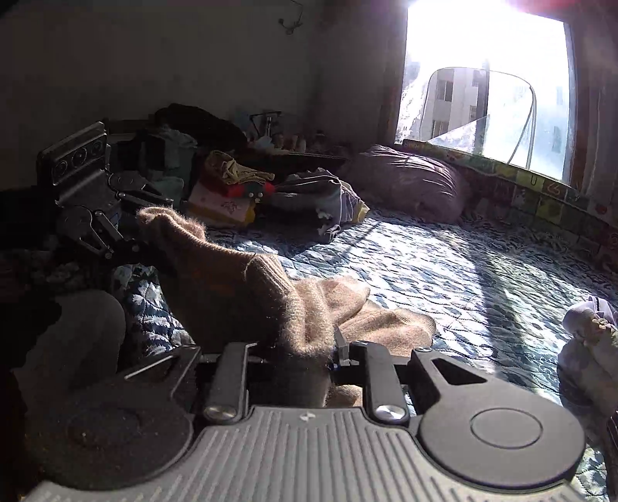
What is the depth value of the surface at 516,149?
Answer: about 1.31 m
Next, the distance between the surface at 184,150 and the surface at 423,82.
Answer: about 1.69 m
Check whether the distance from the camera to the surface at 423,82 is below 1 m. Reply YES or NO.
Answer: NO
